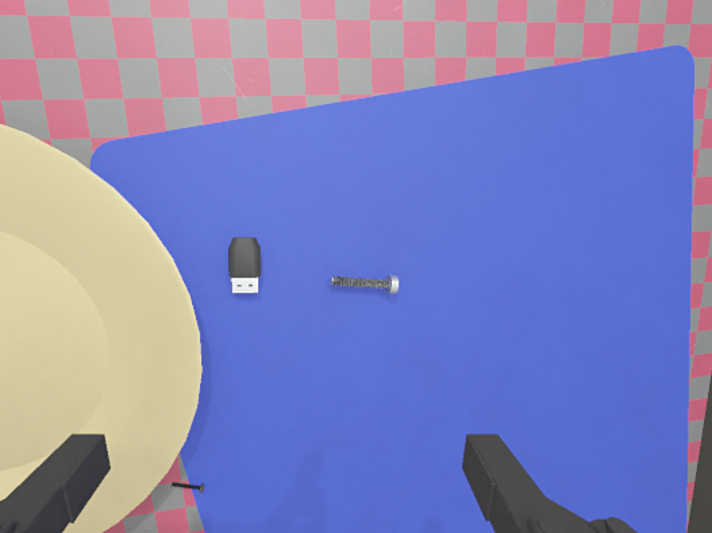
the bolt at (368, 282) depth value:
8.8in
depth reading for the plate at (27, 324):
7.4in
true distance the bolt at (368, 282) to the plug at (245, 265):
2.8in
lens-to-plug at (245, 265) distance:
8.0in
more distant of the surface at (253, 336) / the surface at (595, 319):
the surface at (595, 319)
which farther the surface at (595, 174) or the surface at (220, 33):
the surface at (595, 174)
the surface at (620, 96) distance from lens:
9.8in
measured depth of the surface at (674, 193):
10.7in
